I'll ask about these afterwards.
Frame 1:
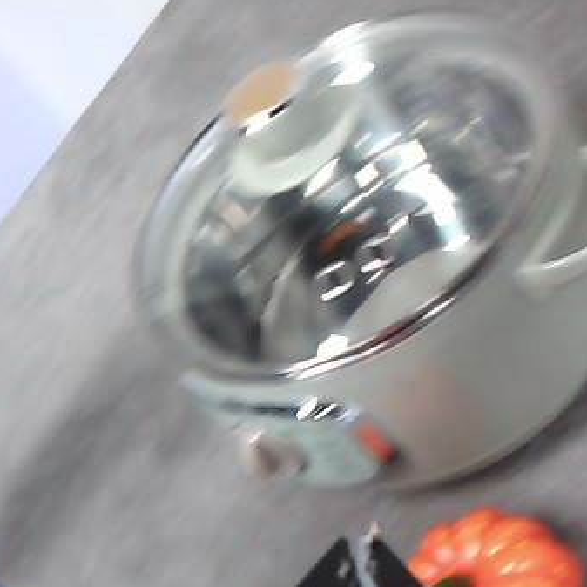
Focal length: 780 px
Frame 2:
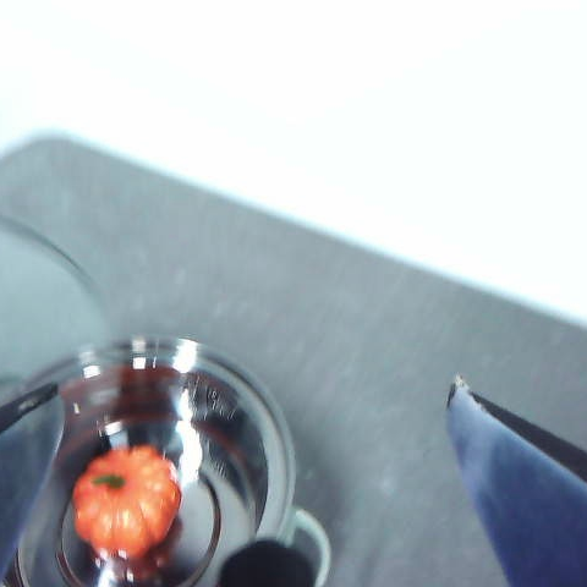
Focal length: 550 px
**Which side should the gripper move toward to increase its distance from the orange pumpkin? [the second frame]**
Right.

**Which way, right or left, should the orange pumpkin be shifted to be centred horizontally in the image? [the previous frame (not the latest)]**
Left.

